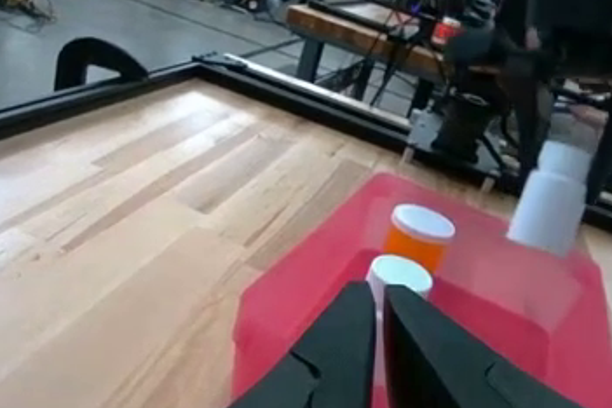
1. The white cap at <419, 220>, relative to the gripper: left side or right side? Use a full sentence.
To bring the tool in line with the white cap at <419, 220>, nudge it right.
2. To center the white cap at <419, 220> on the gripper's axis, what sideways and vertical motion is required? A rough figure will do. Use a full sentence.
Aligning the claw with the white cap at <419, 220> in the gripper frame takes 2 inches to the right and 3 inches down.
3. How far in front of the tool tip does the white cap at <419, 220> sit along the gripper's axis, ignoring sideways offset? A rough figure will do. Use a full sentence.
The fingertips would come level with the white cap at <419, 220> after a forward move of 11 inches.
